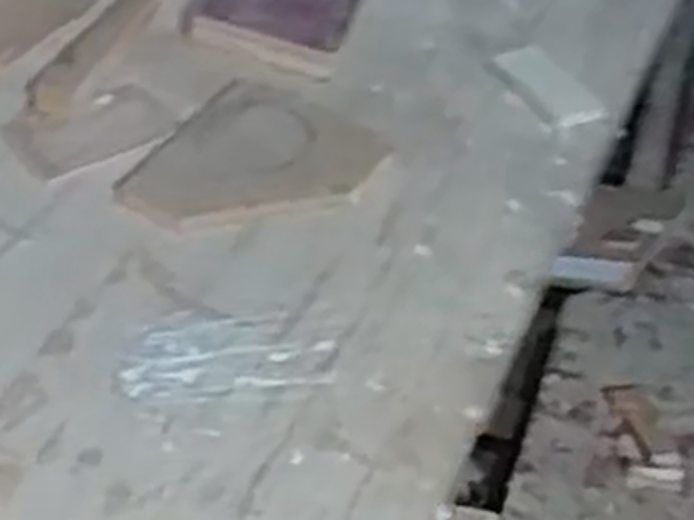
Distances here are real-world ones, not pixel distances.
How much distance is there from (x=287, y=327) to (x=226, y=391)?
0.159 ft

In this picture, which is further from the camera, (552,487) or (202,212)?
(552,487)

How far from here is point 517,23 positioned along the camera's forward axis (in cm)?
92.6

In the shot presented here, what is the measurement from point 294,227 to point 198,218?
50 mm

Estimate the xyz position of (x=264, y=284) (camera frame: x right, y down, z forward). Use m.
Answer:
(-0.040, 0.012, 0.698)

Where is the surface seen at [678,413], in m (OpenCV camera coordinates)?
(0.335, 0.155, 1.518)

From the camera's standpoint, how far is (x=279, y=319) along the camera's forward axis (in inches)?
27.11

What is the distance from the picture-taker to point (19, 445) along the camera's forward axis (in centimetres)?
60.2

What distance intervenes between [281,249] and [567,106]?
0.23m

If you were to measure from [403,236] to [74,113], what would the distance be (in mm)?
192

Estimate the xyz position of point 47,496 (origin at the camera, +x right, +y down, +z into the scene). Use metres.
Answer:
(-0.123, 0.098, 0.586)

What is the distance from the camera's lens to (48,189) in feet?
2.38

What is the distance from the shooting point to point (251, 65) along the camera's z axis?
829 mm

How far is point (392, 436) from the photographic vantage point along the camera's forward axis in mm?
654

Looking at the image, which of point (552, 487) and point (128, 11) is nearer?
point (128, 11)

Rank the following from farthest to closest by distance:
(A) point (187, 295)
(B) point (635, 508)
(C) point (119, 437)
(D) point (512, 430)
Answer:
(D) point (512, 430), (B) point (635, 508), (A) point (187, 295), (C) point (119, 437)

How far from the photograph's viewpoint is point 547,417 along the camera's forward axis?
150.2 centimetres

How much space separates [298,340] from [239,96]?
0.18 meters

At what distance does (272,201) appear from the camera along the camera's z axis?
0.75 metres

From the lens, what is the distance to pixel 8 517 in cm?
57.6

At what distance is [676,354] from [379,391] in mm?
995

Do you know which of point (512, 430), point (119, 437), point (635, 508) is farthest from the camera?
point (512, 430)

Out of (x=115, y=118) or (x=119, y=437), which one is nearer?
(x=119, y=437)
